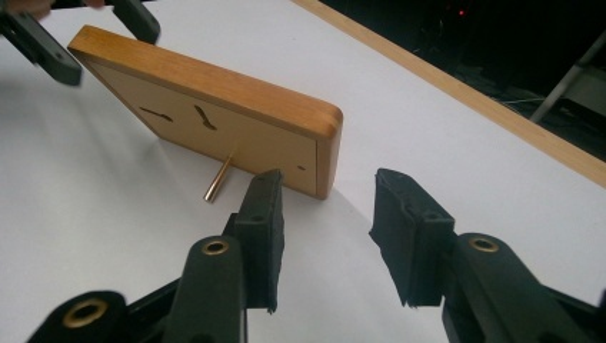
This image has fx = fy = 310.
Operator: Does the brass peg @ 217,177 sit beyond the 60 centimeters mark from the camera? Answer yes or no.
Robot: No.
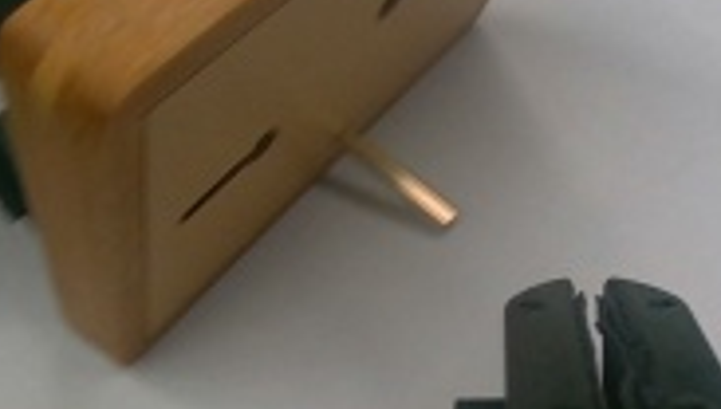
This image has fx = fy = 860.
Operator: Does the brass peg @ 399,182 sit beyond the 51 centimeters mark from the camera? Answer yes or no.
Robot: No.
